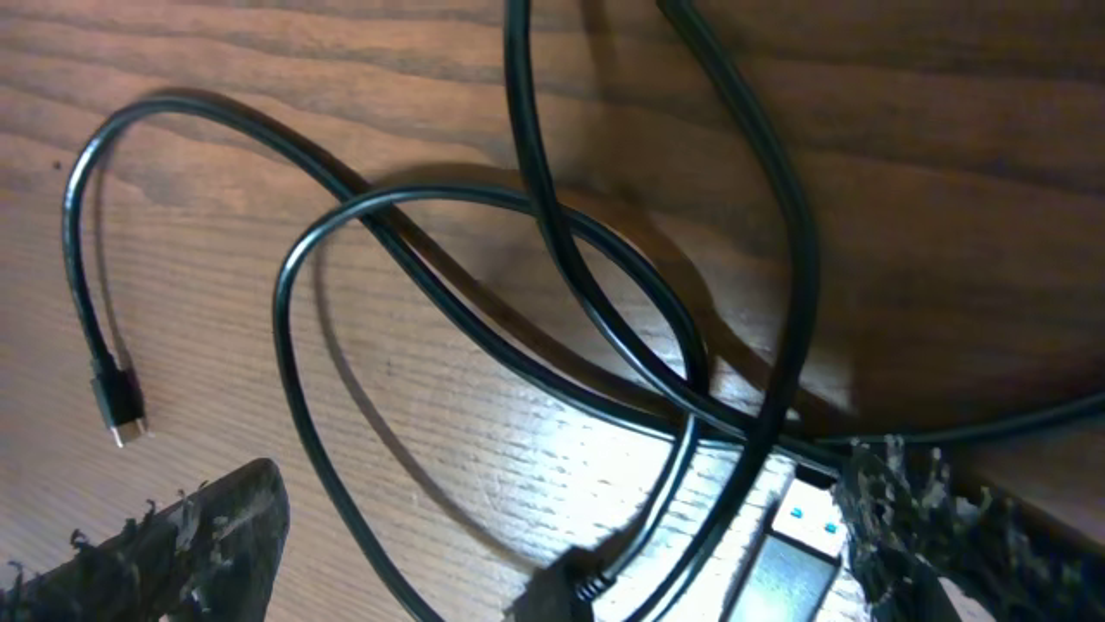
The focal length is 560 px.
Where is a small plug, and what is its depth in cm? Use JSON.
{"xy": [113, 386], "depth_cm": 19.0}
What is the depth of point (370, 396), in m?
0.150
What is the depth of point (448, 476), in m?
0.144
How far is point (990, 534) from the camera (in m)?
0.070
